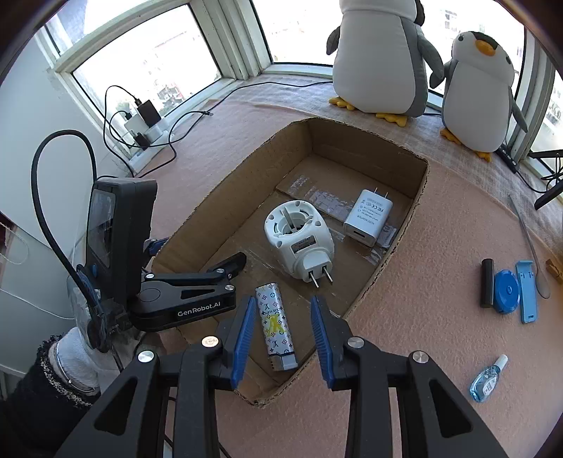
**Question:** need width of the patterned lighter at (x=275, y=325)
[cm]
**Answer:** 2.3

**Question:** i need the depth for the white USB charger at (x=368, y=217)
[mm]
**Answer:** 195

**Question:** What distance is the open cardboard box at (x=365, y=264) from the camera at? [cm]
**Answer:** 20.4

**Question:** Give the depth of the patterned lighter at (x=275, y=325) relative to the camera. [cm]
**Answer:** 18.5

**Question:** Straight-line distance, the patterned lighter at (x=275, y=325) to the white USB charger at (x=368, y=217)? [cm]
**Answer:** 13.2

